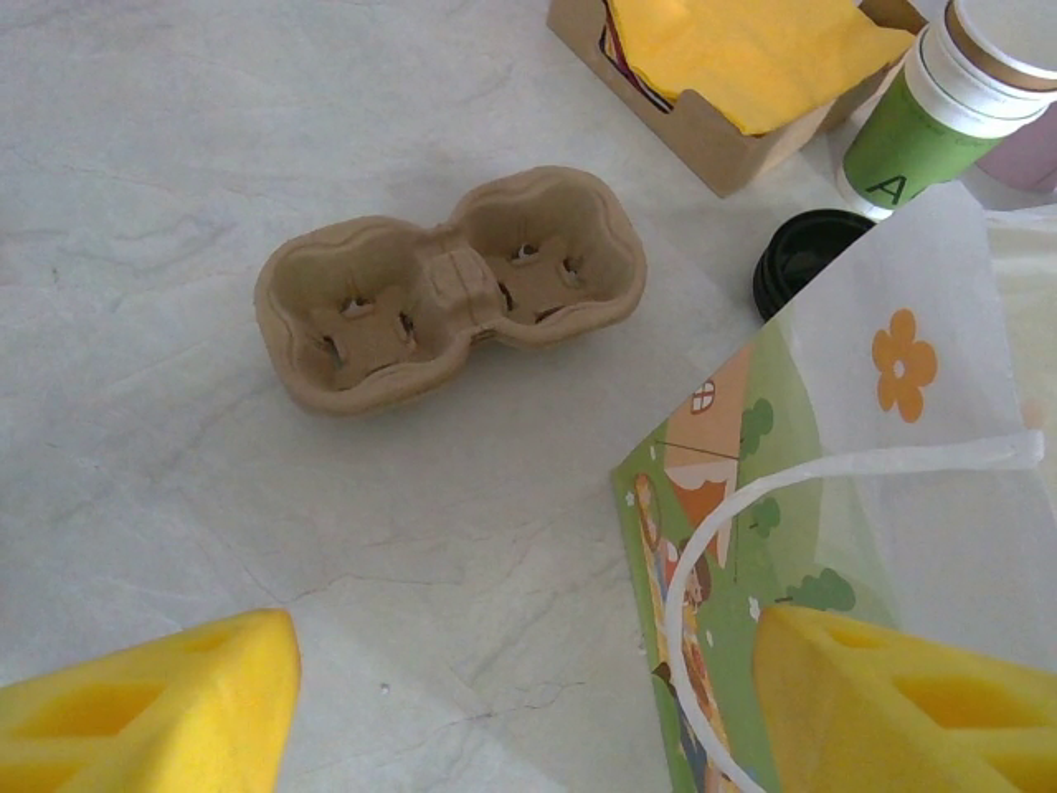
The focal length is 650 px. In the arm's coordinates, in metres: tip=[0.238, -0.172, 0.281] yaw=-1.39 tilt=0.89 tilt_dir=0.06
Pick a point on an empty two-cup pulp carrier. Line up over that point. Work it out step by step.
Empty two-cup pulp carrier: pixel (446, 289)
Where the gripper would land: (441, 677)
Gap right in the picture ≈ -0.008 m
Gap up in the picture ≈ 0.193 m
Picture right, in the arm's axes = (cos(yaw), sin(yaw)) = (cos(-1.39), sin(-1.39)) = (0.180, -0.984)
Picture up, in the arm's axes = (-sin(yaw), cos(yaw)) = (0.984, 0.180)
Move = gap right · picture right + gap up · picture up = -0.008 · (0.180, -0.984) + 0.193 · (0.984, 0.180) = (0.188, 0.043) m
Target = tip + move = (0.238, -0.172) + (0.188, 0.043) = (0.426, -0.129) m
Distance to move = √(0.188² + 0.043²) = 0.193 m
Lined up before moving (within 0.02 m)? 0.193 ≥ 0.02, so no
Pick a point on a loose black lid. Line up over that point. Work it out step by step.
Loose black lid: pixel (810, 256)
Where the gripper would land: (441, 677)
Gap right in the picture ≈ 0.227 m
Gap up in the picture ≈ 0.254 m
Picture right, in the arm's axes = (cos(yaw), sin(yaw)) = (cos(-1.39), sin(-1.39)) = (0.180, -0.984)
Picture up, in the arm's axes = (-sin(yaw), cos(yaw)) = (0.984, 0.180)
Move = gap right · picture right + gap up · picture up = 0.227 · (0.180, -0.984) + 0.254 · (0.984, 0.180) = (0.291, -0.178) m
Target = tip + move = (0.238, -0.172) + (0.291, -0.178) = (0.529, -0.350) m
Distance to move = √(0.291² + (-0.178)²) = 0.341 m
Lined up before moving (within 0.02 m)? 0.341 ≥ 0.02, so no
